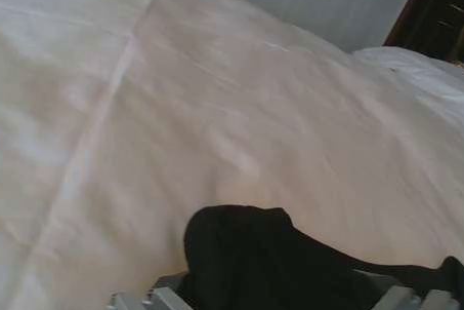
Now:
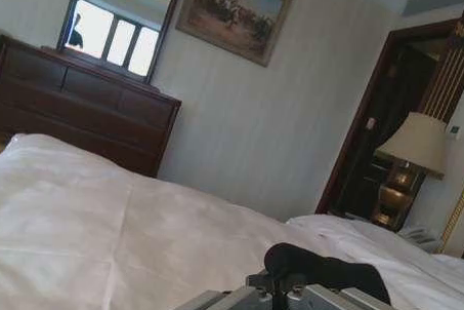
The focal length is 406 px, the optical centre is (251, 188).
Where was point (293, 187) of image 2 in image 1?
[353, 30]
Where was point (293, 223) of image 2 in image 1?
[359, 55]
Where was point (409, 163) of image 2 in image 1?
out of view
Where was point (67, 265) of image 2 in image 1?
[66, 30]
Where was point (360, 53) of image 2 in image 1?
out of view
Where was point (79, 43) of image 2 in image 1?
out of view
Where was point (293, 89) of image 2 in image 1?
out of view
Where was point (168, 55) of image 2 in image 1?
out of view
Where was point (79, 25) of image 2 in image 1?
out of view
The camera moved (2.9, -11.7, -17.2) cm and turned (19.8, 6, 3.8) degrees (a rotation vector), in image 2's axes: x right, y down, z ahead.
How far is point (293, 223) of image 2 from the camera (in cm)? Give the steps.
Same point in image 1: (359, 55)
Lens distortion: small
Corrected for the turn = (359, 55) rotated by (-19.8, -6, -3.8) degrees = (306, 196)
Shift in y = 196 - 223 = -27 px
Pixels from centre = 196 - 188 = 8 px
Depth = (focal length × move down - pixels from centre × move ahead) / shift = (406 × (-11.7) - 8 × (-17.2)) / (-27) = (-4750.2 - (-137.6)) / (-27) = -4612.6 / (-27) = 170.8 cm
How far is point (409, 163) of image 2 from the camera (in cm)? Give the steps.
Same point in image 1: out of view, so can't triangulate
Estimated depth ≈ 239.3 cm
